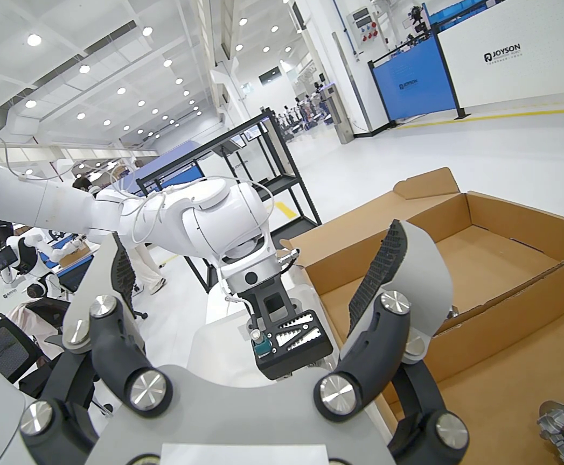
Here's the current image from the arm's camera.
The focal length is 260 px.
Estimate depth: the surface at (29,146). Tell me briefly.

The camera is 4.49 metres from the surface at (29,146).

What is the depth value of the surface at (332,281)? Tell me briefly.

It's roughly 0.50 metres from the lens.

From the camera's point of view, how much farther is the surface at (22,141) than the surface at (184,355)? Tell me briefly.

I'd say 2.66 metres.

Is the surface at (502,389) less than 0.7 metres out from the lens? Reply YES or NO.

YES

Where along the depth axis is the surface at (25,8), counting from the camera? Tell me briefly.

I'd say 2.50 metres.

